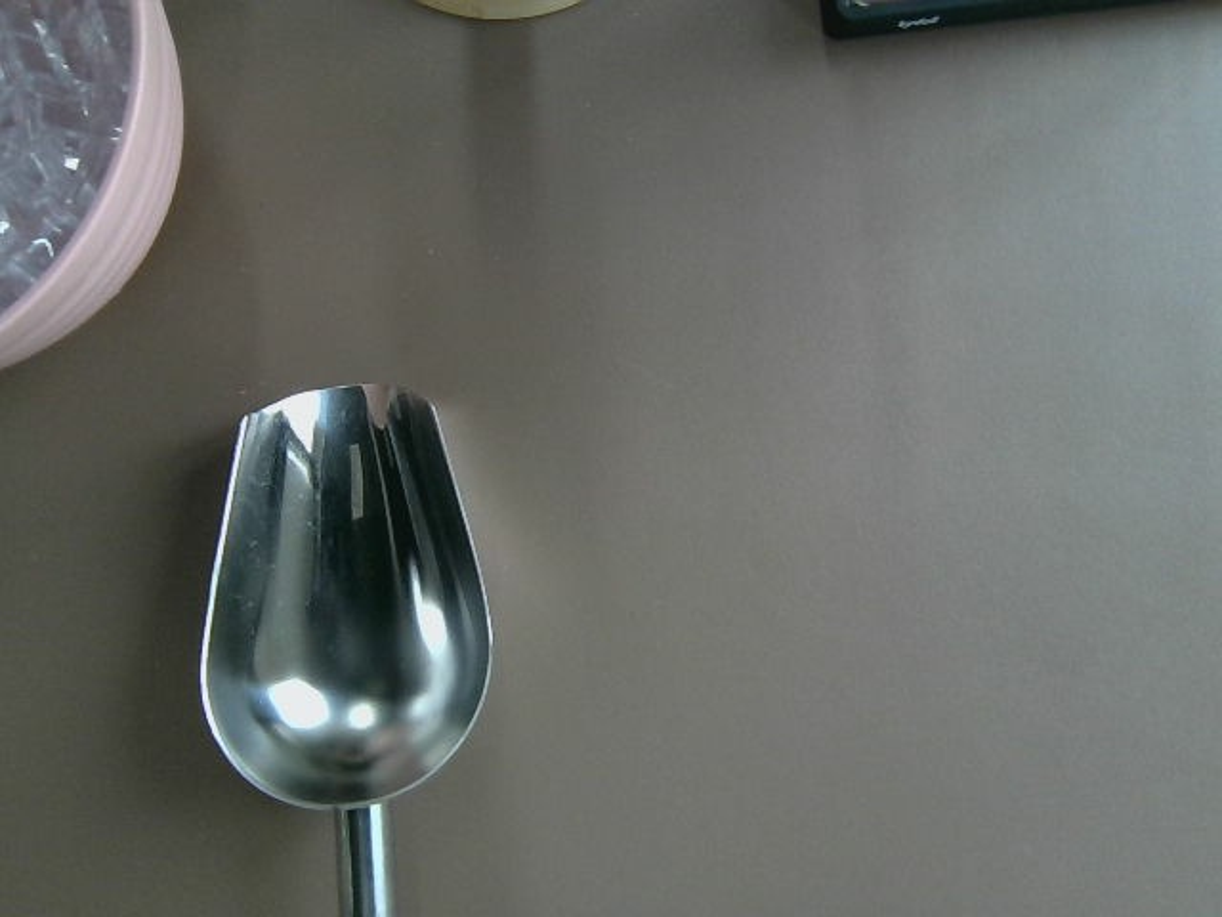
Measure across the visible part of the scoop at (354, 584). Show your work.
Real span ≈ 14.3 cm
Edge pixels: (327, 808), (379, 389)
Apparent span = √((379 − 327)² + (808 − 389)²) = 422 px
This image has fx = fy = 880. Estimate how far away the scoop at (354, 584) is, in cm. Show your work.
Distance = focal length × real span ÷ apparent span = 880 × 14.3 ÷ 422 = 29.8 cm
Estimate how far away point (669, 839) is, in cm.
33.1
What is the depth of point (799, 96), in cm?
33.9
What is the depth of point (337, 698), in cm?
30.1
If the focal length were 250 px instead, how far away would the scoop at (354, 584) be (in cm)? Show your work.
Distance = focal length × real span ÷ apparent span = 250 × 14.3 ÷ 422 = 8.5 cm
